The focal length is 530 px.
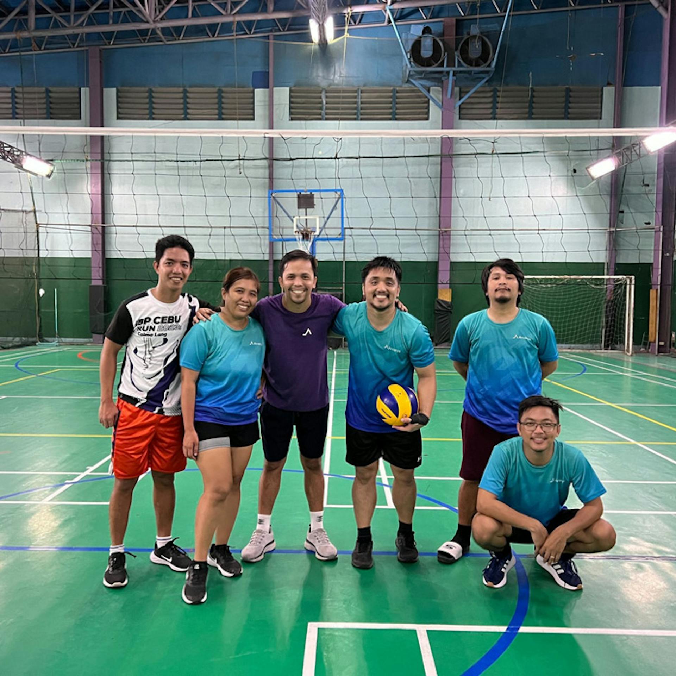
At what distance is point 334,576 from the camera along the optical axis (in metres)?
3.02

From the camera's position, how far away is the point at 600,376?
1065 cm

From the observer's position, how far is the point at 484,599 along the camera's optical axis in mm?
2809

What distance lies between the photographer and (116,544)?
9.65ft

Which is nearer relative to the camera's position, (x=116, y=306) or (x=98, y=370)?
(x=98, y=370)

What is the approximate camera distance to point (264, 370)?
10.3 feet

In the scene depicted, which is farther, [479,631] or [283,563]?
[283,563]

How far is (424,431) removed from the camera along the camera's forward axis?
641cm

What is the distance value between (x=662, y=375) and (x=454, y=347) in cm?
971

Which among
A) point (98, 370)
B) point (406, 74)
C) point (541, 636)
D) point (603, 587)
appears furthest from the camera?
point (406, 74)

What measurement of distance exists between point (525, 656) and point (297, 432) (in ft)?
5.30

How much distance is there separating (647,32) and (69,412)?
17.3m

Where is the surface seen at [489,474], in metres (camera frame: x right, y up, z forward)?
(0.83, -0.75, 2.89)

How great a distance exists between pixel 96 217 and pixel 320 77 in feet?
25.5

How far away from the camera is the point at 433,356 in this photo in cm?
308

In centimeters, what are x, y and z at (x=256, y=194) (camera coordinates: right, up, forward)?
(-241, 422, 1548)

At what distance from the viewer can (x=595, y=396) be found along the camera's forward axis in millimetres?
8562

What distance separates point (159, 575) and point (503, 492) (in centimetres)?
200

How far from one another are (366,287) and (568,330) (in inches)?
560

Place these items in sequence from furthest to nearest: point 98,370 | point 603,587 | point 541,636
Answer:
point 98,370
point 603,587
point 541,636

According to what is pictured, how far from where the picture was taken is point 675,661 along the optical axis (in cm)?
234

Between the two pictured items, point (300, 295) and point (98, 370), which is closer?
point (300, 295)

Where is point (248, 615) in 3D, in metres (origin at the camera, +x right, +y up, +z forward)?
(-0.44, -1.38, 2.62)
